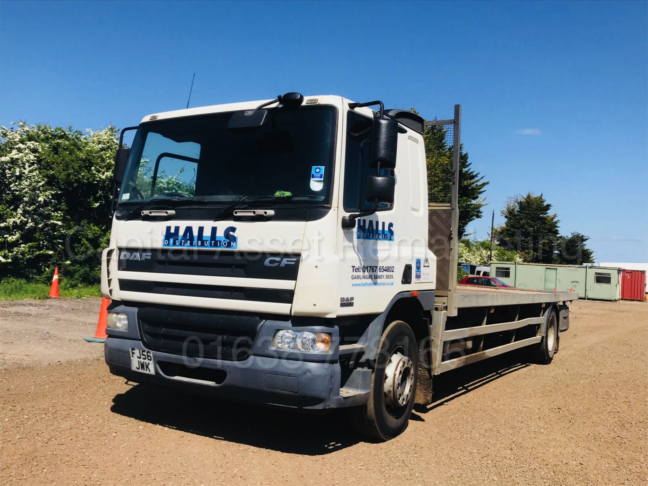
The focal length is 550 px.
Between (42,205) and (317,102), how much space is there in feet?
55.7

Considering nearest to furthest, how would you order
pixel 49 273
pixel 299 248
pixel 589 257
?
pixel 299 248, pixel 49 273, pixel 589 257

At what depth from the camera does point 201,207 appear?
15.0 ft

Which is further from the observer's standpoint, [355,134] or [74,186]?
[74,186]

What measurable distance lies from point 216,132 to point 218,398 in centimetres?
228

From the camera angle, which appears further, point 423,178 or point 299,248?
point 423,178

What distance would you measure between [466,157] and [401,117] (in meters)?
2.86

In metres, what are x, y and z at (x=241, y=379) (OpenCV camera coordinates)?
(-0.63, 1.04, 4.24)

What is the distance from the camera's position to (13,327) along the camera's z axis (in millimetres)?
9633

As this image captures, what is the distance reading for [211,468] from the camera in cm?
402

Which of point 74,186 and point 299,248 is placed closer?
point 299,248

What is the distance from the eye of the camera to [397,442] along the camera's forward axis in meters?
4.97

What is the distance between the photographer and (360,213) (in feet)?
14.3

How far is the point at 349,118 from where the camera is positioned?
14.7 ft

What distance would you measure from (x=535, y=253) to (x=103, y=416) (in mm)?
61344

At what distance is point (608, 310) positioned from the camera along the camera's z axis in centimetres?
2738

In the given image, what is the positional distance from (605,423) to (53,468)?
5.38 metres

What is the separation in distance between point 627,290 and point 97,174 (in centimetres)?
3754

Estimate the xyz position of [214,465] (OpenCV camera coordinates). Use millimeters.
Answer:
(-808, 1640, 4082)

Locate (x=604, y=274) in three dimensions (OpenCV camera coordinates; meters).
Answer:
(18.49, 2.08, 36.50)

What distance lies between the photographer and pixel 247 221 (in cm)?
434

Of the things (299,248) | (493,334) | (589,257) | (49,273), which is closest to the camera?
(299,248)

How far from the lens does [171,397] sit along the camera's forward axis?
6.07 meters
